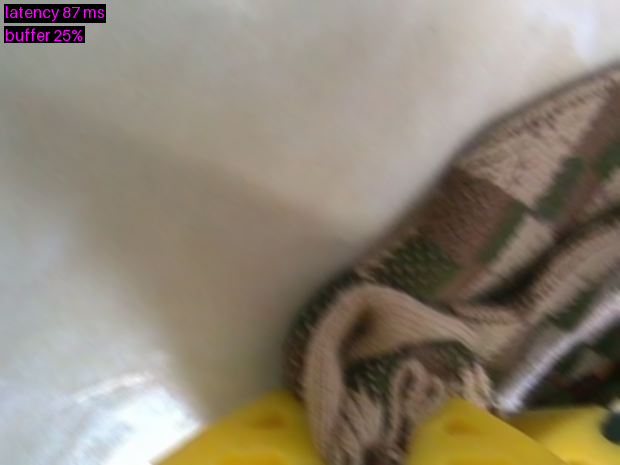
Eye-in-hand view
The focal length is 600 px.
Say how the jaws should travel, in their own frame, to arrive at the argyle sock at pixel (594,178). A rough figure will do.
I'd say 4 centimetres right, 3 centimetres up and 3 centimetres forward.
